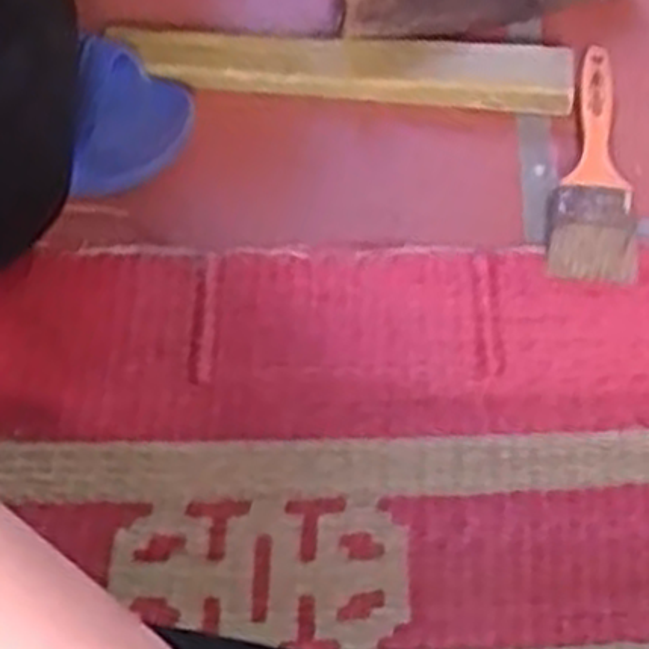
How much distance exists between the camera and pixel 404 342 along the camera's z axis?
625 mm

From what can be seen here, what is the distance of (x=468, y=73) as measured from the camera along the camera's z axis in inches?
27.60

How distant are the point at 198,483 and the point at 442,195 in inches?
8.93

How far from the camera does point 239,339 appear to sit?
623 millimetres

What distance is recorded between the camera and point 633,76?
28.38 inches

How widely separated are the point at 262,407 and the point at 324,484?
0.174 ft

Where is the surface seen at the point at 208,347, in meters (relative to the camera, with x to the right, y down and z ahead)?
(-0.060, 0.012, 0.618)

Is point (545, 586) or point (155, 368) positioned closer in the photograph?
point (545, 586)

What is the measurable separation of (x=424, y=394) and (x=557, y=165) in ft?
0.577

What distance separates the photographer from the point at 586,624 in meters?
0.535

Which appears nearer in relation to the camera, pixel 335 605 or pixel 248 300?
pixel 335 605

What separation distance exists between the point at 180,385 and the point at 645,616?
260 mm

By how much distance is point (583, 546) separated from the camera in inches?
21.69

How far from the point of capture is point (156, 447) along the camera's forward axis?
1.934ft

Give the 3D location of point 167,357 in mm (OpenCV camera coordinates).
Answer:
(-81, 18, 615)

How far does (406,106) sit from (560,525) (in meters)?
0.280

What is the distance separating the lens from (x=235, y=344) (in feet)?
2.034

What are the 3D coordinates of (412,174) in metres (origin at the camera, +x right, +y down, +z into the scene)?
(0.052, -0.088, 0.688)

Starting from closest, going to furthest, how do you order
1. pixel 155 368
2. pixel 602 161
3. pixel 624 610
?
1. pixel 624 610
2. pixel 155 368
3. pixel 602 161

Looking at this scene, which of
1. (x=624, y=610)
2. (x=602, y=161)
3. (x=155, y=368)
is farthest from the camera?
(x=602, y=161)

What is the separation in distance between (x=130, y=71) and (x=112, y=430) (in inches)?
8.63

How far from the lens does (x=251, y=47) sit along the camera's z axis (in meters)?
0.718

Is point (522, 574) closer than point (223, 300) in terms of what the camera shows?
Yes
